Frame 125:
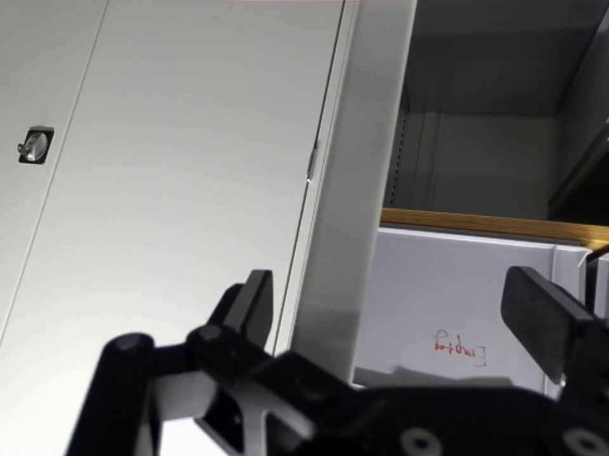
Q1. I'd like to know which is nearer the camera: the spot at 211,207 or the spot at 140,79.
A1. spot at 211,207

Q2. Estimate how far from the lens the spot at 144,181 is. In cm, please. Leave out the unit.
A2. 91.1

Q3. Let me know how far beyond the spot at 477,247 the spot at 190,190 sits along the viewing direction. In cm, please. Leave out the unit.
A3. 19.3

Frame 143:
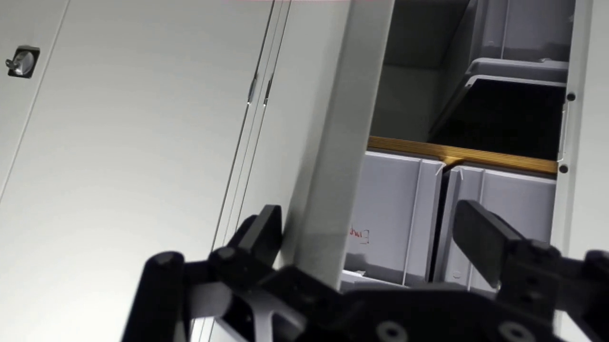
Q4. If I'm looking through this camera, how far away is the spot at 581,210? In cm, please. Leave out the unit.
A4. 60.6

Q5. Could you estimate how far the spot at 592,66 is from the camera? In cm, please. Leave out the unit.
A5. 64.6

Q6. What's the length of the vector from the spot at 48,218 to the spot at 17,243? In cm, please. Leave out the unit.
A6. 10.3

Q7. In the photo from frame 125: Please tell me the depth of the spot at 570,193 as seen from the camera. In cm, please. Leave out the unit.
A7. 103.4

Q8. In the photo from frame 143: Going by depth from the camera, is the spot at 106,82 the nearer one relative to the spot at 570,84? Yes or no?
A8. No

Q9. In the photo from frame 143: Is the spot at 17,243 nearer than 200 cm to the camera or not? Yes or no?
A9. Yes

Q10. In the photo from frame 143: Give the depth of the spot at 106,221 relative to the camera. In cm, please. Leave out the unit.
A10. 79.4

